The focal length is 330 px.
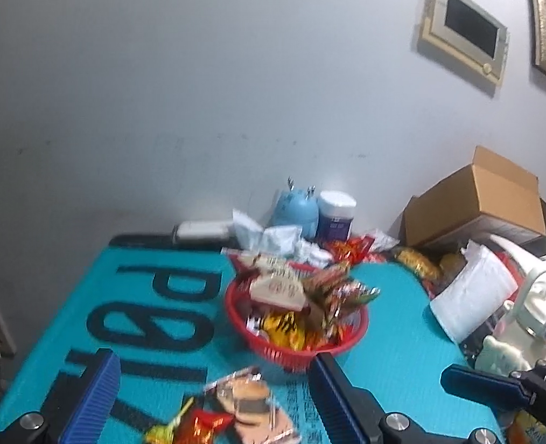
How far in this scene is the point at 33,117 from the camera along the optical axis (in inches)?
20.22

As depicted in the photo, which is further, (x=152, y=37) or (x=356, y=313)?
(x=152, y=37)

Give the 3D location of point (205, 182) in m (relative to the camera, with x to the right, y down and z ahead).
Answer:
(-0.127, -0.077, 0.625)

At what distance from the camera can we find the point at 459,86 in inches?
23.42

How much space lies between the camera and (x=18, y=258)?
63.2cm

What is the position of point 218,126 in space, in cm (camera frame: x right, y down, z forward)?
(-9.5, -17.6, 58.6)

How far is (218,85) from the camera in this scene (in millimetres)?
555

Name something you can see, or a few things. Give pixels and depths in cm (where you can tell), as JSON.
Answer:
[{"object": "red mesh basket", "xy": [256, 330]}, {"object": "red foil packet", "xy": [194, 437], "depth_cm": 23.9}, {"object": "peach packet", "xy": [256, 410], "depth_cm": 28.1}]

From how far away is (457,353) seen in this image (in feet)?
1.304

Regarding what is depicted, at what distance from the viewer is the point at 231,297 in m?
0.380

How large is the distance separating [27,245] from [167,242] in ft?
1.230

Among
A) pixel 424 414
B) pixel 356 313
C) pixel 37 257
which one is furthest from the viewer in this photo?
pixel 37 257

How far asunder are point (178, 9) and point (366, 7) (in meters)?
0.343

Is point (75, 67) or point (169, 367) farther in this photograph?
point (75, 67)

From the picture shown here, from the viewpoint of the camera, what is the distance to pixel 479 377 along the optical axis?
145mm

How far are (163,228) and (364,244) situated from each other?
395 millimetres

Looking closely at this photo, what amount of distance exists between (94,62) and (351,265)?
599mm

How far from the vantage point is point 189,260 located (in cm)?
54.4
